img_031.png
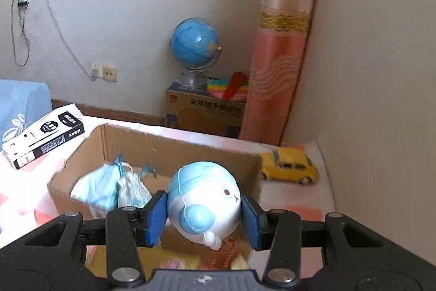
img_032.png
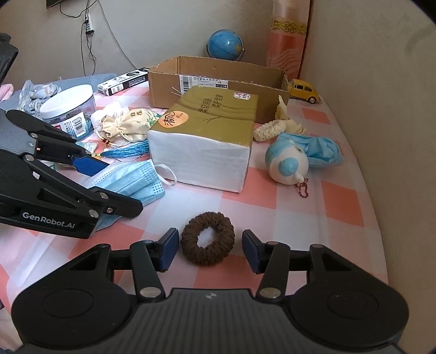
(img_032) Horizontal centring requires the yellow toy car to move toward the left.
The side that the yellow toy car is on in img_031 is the right.
